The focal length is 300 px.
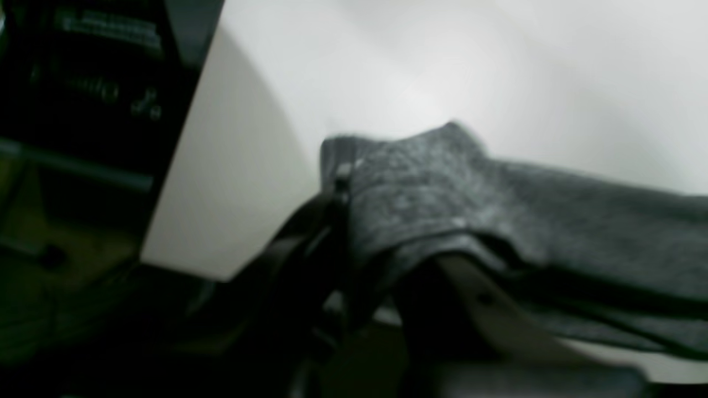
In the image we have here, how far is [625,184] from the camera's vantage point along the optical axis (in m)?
0.22

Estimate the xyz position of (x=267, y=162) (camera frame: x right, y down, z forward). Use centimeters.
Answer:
(-7.0, -3.0, 22.7)

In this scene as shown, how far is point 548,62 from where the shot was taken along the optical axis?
242 mm

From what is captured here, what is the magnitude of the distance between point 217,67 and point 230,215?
0.12 metres

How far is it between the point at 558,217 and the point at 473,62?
13.6cm

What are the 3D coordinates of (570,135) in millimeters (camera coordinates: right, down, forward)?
(165, -53, 234)

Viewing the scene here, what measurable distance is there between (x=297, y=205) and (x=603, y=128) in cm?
24.7

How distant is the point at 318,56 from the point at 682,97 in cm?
30.0

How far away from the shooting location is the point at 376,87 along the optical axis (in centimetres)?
23.7

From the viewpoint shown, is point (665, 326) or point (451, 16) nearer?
point (665, 326)

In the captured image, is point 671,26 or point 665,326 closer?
point 665,326

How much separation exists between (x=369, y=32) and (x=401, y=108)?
2.77 inches

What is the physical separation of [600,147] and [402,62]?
169 mm

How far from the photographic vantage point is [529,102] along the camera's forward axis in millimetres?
237

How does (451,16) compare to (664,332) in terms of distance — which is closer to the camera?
(664,332)

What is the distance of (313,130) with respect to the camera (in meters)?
0.23

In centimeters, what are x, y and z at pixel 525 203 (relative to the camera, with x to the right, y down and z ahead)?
(11.6, 0.1, 20.9)

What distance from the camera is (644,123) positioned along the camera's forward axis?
237mm

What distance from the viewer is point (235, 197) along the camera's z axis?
0.22 metres

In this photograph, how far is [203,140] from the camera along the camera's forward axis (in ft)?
0.75

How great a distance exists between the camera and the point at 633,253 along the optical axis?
203 millimetres
